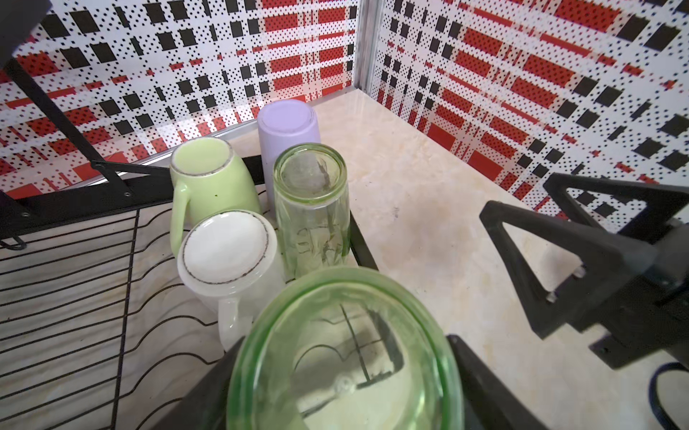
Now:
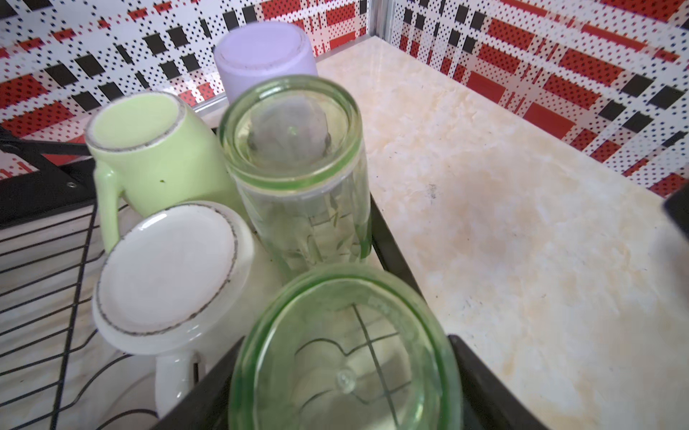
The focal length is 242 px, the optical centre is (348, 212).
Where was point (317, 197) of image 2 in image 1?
[321, 209]
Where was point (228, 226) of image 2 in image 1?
[261, 225]
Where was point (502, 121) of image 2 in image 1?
[450, 163]
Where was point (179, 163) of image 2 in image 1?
[228, 185]
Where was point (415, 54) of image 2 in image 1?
[389, 104]
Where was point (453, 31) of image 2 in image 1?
[418, 92]
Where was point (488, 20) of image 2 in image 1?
[441, 89]
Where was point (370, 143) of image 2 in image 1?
[351, 174]
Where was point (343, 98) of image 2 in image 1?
[337, 157]
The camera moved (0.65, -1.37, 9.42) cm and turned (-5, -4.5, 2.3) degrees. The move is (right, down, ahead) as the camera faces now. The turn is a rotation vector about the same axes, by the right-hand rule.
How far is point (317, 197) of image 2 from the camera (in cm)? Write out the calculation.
Same point in image 1: (321, 209)
Lens distortion: small
With the camera's turn undone = (321, 209) rotated by (5, 4.5, -2.3) degrees = (340, 189)
Parallax in x = 340 - 317 = 23 px
Pixels from centre = 340 - 348 = -8 px
Depth = (focal length * move right - pixels from centre * move ahead) / parallax = (242 * 0.65 - (-8) * 9.42) / 23 = (157.3 - (-75.36)) / 23 = 232.66 / 23 = 10.1 cm
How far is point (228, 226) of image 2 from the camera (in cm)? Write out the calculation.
Same point in image 1: (261, 225)
Lens distortion: small
With the camera's turn undone = (261, 225) rotated by (5, 4.5, -2.3) degrees = (282, 207)
Parallax in x = 282 - 228 = 54 px
Pixels from centre = 282 - 348 = -66 px
Depth = (focal length * move right - pixels from centre * move ahead) / parallax = (242 * 0.65 - (-66) * 9.42) / 54 = (157.3 - (-621.72)) / 54 = 779.02 / 54 = 14.4 cm
